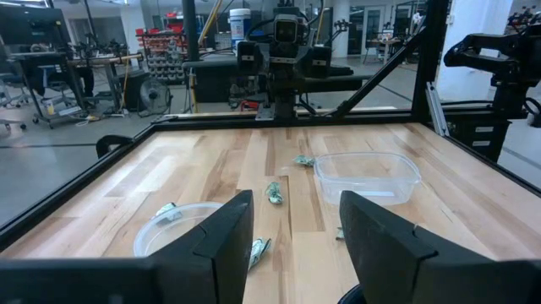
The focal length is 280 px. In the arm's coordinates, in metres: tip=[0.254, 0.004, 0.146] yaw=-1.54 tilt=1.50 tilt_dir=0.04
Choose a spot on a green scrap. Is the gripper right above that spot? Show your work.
Green scrap: pixel (273, 189)
Where the gripper would land: below the picture
Gap right in the picture ≈ -0.017 m
Gap up in the picture ≈ 0.274 m
Picture right, in the arm's axes = (cos(yaw), sin(yaw)) = (cos(-1.54), sin(-1.54)) = (0.031, -1.000)
Picture up, in the arm's axes = (-sin(yaw), cos(yaw)) = (1.000, 0.031)
Move = gap right * picture right + gap up * picture up = -0.017 * (0.031, -1.000) + 0.274 * (1.000, 0.031) = (0.273, 0.025) m
Target = tip + move = (0.254, 0.004) + (0.273, 0.025) = (0.527, 0.029) m
Distance to move = sqrt(0.273^2 + 0.025^2) = 0.274 m
Lined up (within 0.02 m)? 0.274 >= 0.02, so no
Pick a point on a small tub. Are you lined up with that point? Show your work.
Small tub: pixel (380, 176)
Where the gripper would land: below the picture
Gap right in the picture ≈ 0.165 m
Gap up in the picture ≈ 0.319 m
Picture right, in the arm's axes = (cos(yaw), sin(yaw)) = (cos(-1.54), sin(-1.54)) = (0.031, -1.000)
Picture up, in the arm's axes = (-sin(yaw), cos(yaw)) = (1.000, 0.031)
Move = gap right * picture right + gap up * picture up = 0.165 * (0.031, -1.000) + 0.319 * (1.000, 0.031) = (0.324, -0.155) m
Target = tip + move = (0.254, 0.004) + (0.324, -0.155) = (0.578, -0.151) m
Distance to move = sqrt(0.324^2 + (-0.155)^2) = 0.359 m
Lined up (within 0.02 m)? 0.359 >= 0.02, so no
